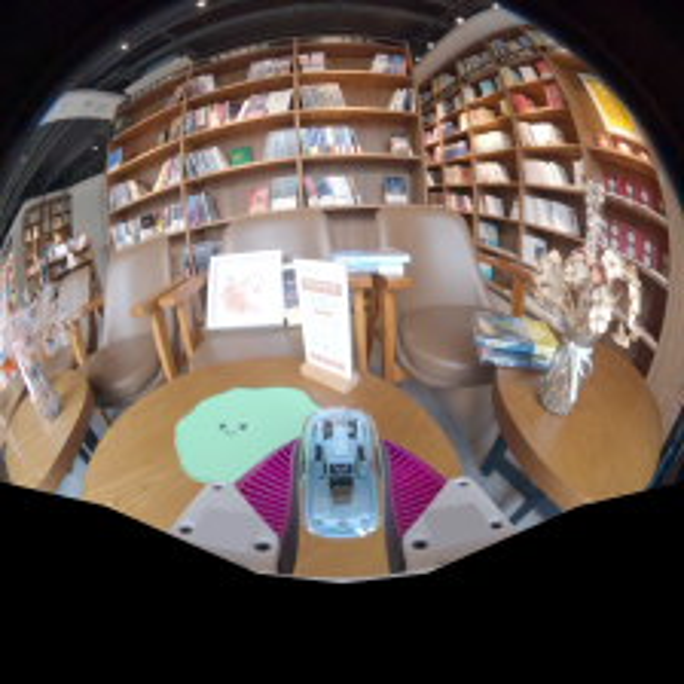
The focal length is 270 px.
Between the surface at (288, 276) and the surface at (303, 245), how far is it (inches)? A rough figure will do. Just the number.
6
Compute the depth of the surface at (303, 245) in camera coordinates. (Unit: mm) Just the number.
1000
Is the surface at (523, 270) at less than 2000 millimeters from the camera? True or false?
True
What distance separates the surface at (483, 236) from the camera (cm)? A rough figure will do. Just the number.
256
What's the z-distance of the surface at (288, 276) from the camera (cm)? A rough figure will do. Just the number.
98
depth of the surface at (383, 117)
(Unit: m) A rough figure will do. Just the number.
1.49
